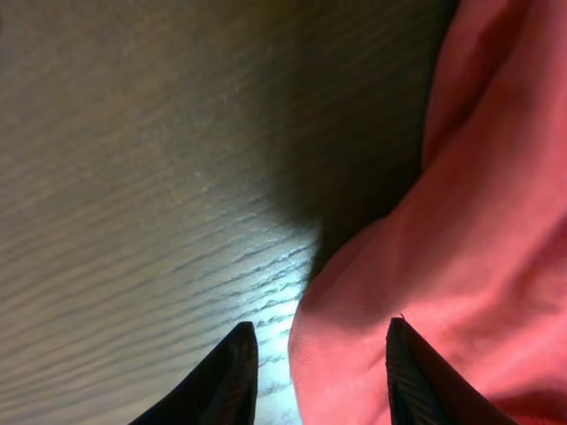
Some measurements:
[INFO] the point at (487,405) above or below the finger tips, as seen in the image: below
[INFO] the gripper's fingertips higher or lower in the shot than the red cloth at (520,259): lower
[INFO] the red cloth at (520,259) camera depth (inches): 4
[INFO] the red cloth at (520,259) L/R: right
